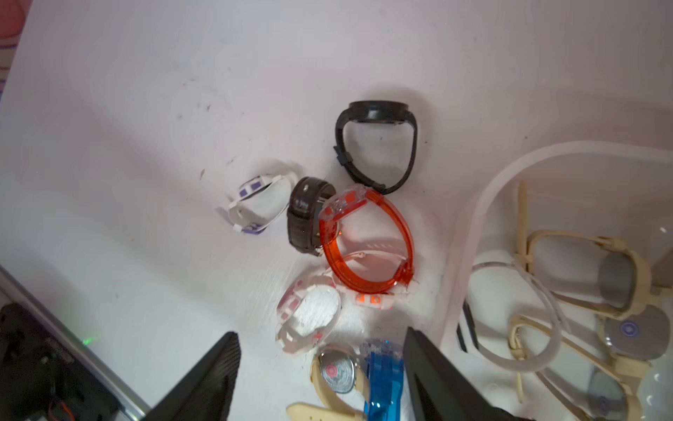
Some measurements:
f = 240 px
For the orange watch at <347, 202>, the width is 6.5 cm.
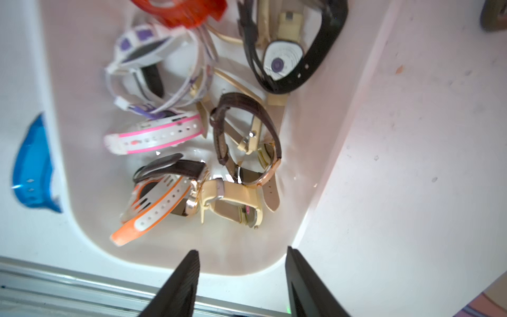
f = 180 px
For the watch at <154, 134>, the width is 2.0 cm.
